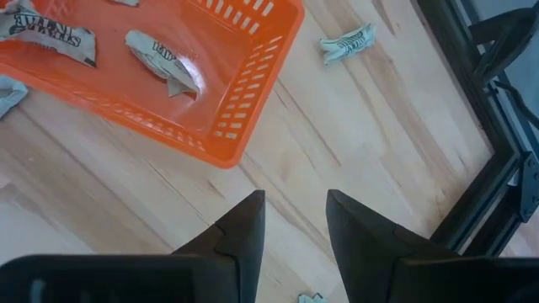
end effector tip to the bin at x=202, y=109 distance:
12 centimeters
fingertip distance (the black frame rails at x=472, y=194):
29 centimeters
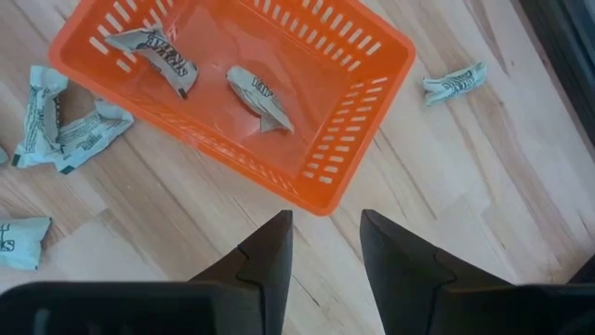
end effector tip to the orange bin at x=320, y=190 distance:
7 centimeters
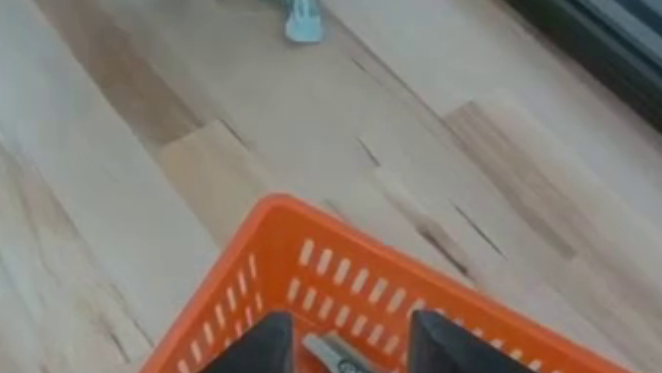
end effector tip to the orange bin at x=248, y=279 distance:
11 centimeters
